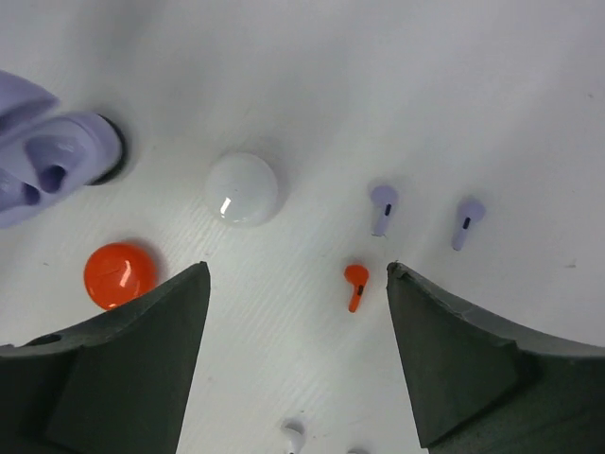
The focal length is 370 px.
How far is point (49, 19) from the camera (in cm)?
25.7
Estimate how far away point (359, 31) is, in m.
0.24
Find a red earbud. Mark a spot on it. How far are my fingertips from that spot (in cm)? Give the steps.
Where the fingertips would meet: pixel (297, 270), depth ≈ 14.9 cm
Red earbud: pixel (355, 284), depth ≈ 24.1 cm
Ahead = object depth - fingertip depth = 24.1 - 14.9 = 9.2 cm
Right of the fingertips ≈ 3.7 cm
Down from the fingertips ≈ 2.0 cm
Total distance = √(ahead² + right² + down²) = √(9.2² + 3.7² + 2.0²) = 10.1 cm
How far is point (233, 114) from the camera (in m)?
0.25
